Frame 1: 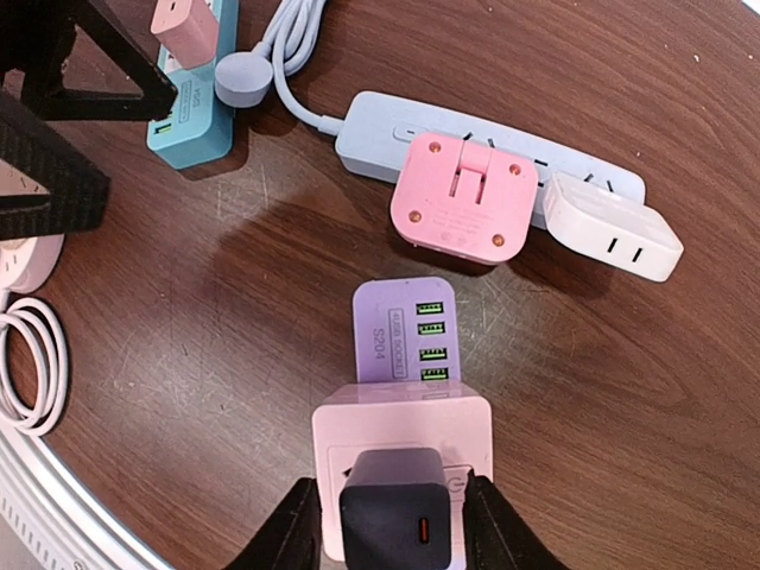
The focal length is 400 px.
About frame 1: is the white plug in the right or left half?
Right.

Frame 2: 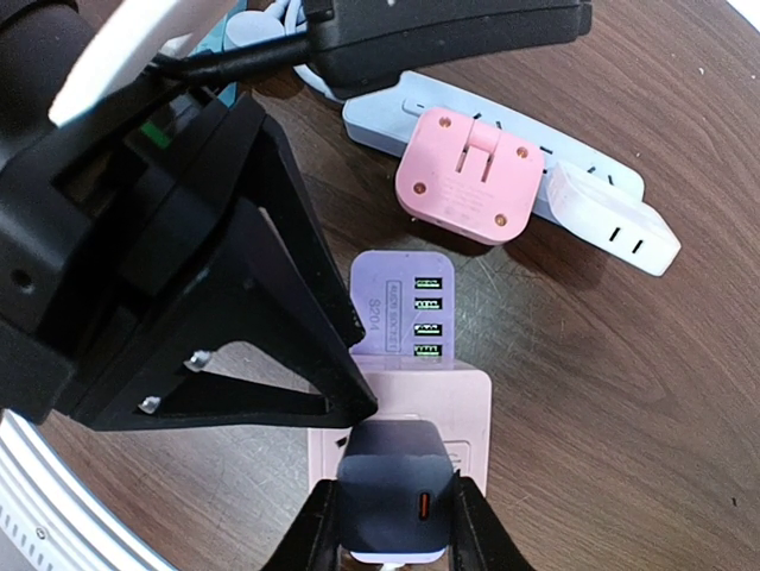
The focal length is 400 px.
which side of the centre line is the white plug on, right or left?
Right.

